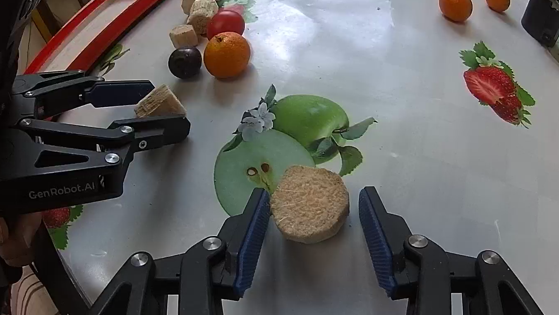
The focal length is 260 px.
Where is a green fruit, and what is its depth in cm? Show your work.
Position in the image: (256, 164)
Edge pixels: (216, 191), (295, 140)
Span in pixels = √((295 − 216)² + (191 − 140)²) = 94 px
Physical span ≈ 5.5 cm
Distance from the camera = focal length × physical span ÷ span in pixels = 260 × 5.5 ÷ 94 = 15.2 cm
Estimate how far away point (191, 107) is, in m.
0.17
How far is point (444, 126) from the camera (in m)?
0.15
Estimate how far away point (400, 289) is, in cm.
6.3
